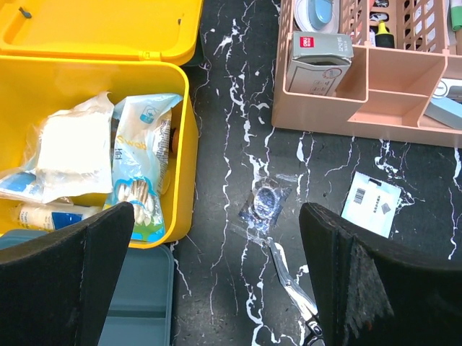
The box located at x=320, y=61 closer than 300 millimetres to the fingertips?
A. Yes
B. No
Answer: A
